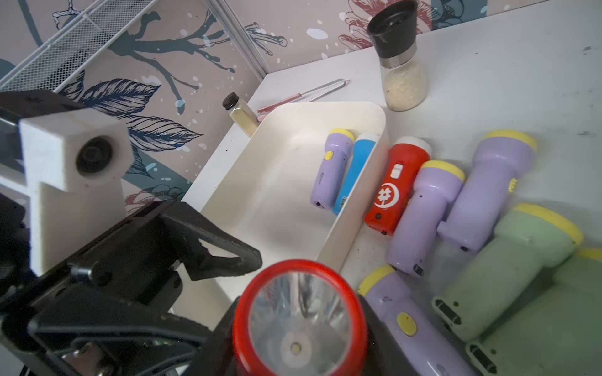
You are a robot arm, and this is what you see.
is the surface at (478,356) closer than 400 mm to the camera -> Yes.
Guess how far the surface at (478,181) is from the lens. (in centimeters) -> 21 cm or so.
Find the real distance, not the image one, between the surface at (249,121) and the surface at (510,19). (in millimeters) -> That's roughly 515 mm.
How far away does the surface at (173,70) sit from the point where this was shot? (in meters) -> Maybe 0.60 m.
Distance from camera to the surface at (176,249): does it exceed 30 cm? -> No.
